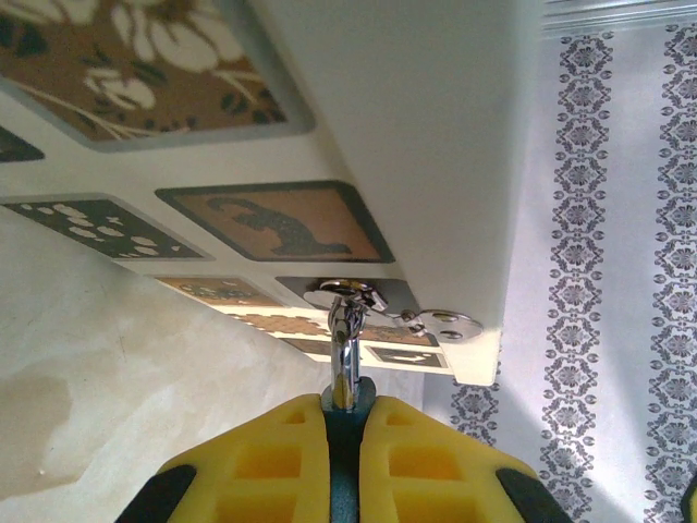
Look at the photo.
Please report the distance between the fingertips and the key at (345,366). My estimate: 16 mm.
